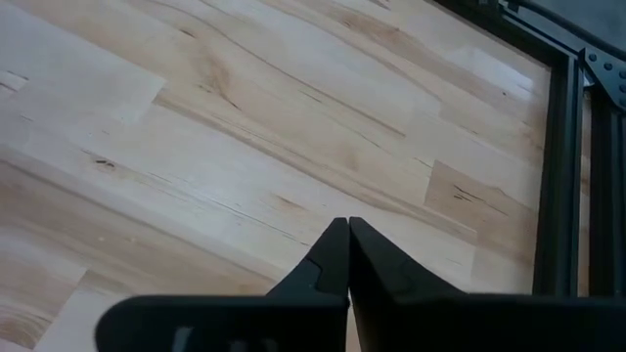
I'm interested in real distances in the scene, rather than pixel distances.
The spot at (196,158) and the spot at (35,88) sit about 11.1 cm from each other.
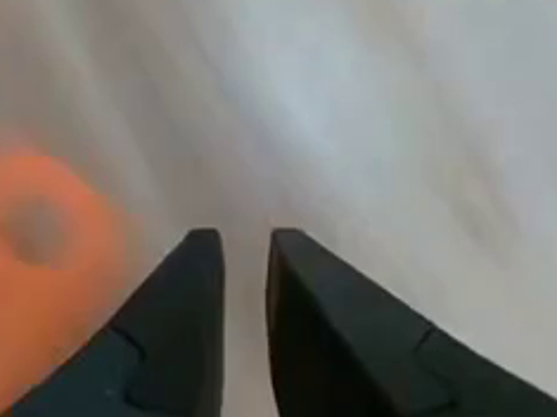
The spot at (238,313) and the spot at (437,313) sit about 5.3 cm from each other.
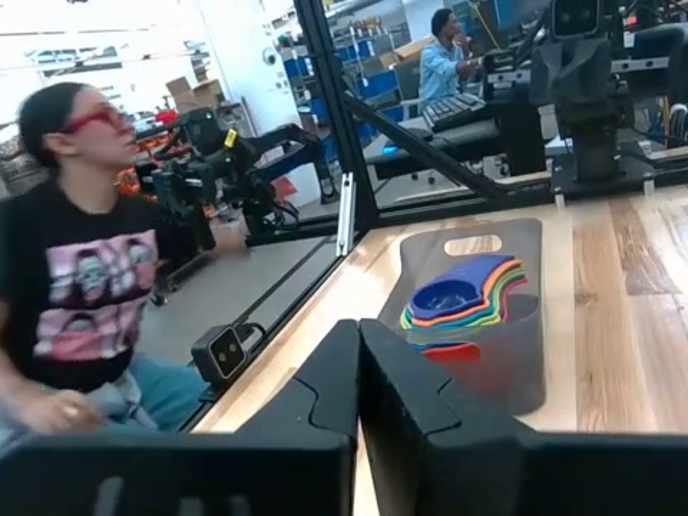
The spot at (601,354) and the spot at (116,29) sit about 475.3 cm from each other.
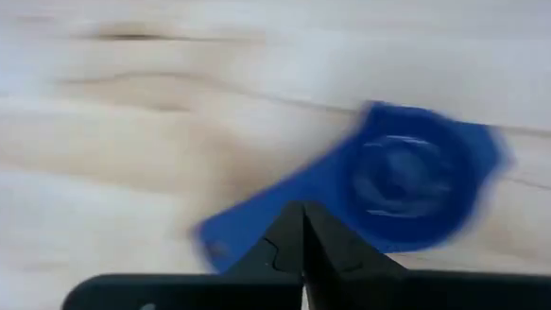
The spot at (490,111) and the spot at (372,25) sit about 6.0 cm from each other.
